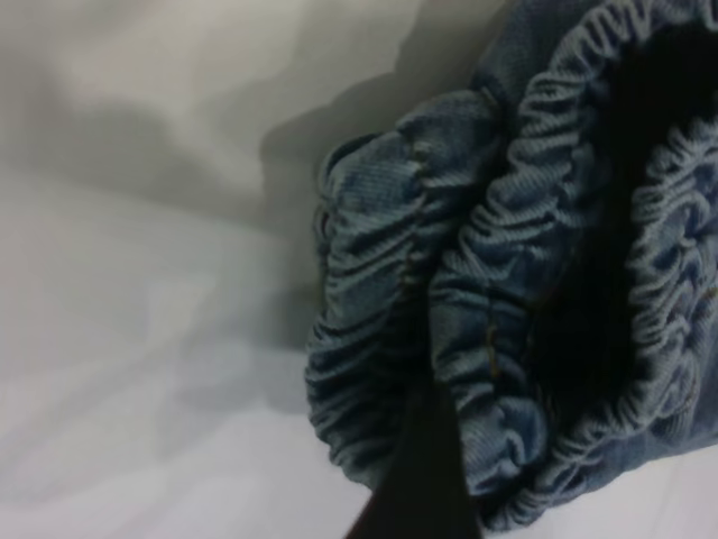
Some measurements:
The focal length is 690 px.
i need the depth for point column 344, row 280
(Unit: inches)
Answer: 5 inches
Is it the case that point column 305, row 217 lies farther from the camera than point column 182, row 32? Answer yes or no.
Answer: yes
Tell me how much more distant point column 242, row 254 is than point column 34, row 234. (Unit: inches)
Answer: 1 inch
How much distance separates the camera from point column 136, row 274 (inches)?
Answer: 5 inches
Looking at this photo, what's the depth of point column 303, row 257 (inches)?
Answer: 6 inches
Work out how far point column 182, row 32 is from point column 305, row 217. (Unit: inches)
Answer: 2 inches
How far does point column 34, row 234 sit from point column 303, row 257 (inches)?
Answer: 2 inches
